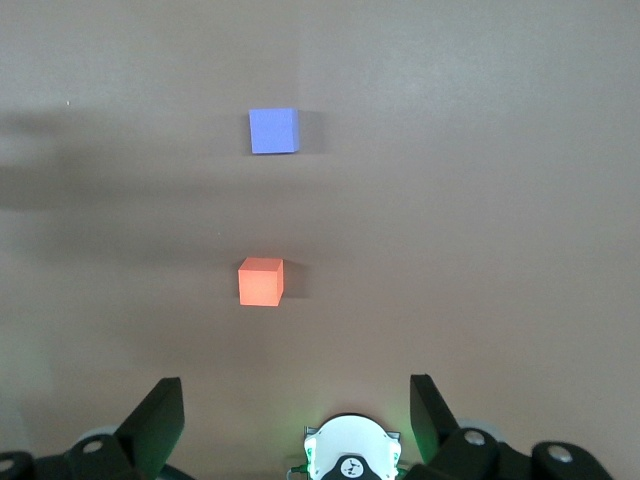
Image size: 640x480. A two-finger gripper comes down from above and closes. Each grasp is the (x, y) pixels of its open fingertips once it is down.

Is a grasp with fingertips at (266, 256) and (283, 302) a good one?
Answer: Yes

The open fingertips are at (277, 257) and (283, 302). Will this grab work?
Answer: Yes

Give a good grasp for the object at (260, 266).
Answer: [[237, 280], [289, 281]]

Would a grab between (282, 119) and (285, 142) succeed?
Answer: No

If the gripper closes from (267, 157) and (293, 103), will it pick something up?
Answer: Yes

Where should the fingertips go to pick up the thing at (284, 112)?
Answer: [[249, 130], [305, 130]]

